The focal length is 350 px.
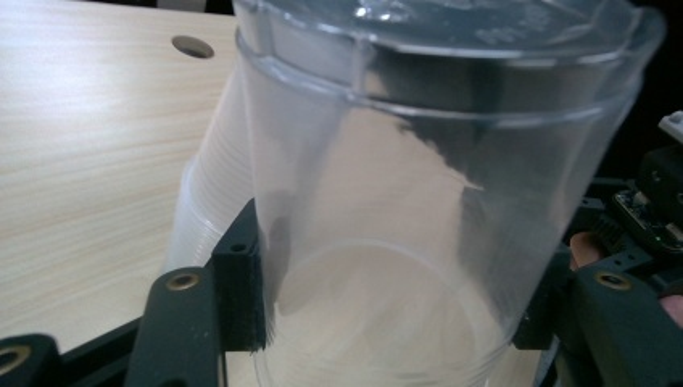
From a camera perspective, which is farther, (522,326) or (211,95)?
(211,95)

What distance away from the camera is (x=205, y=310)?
6.3 cm

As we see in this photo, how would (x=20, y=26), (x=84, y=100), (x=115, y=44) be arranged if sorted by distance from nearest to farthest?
1. (x=84, y=100)
2. (x=20, y=26)
3. (x=115, y=44)

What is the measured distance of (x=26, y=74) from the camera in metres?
0.286

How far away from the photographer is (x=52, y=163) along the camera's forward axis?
0.804 ft

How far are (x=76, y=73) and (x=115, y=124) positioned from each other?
0.072 m

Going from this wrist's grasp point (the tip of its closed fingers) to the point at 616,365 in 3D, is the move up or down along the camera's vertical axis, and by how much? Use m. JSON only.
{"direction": "down", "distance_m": 0.017}

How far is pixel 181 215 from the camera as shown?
0.602 ft

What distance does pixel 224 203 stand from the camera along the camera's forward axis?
0.160 metres

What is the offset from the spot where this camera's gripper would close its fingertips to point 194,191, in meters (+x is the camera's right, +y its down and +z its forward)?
(-0.081, -0.009, 0.054)

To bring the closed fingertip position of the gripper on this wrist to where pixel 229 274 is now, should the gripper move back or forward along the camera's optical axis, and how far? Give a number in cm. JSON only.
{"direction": "back", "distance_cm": 3.9}

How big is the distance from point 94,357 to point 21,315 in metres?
0.179

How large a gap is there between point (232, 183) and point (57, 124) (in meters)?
0.211

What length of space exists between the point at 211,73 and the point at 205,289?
39.7cm

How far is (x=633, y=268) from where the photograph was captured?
0.190m

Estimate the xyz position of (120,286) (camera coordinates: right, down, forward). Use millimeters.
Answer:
(-136, 57, 213)

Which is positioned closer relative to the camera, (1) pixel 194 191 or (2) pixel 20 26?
(1) pixel 194 191

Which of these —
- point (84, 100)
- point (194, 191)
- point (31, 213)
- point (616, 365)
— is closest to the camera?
point (616, 365)

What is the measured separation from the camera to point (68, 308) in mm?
194

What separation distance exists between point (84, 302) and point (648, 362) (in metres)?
0.246

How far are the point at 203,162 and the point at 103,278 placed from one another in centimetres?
11.7

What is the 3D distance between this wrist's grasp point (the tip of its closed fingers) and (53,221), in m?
0.220

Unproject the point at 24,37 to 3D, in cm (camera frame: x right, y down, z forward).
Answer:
(-28.5, -14.0, 31.3)

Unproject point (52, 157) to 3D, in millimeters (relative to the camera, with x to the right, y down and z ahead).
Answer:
(-208, -26, 249)

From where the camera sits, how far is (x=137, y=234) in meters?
0.240

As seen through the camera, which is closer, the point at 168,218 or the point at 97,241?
the point at 97,241

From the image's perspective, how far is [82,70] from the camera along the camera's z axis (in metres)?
0.318
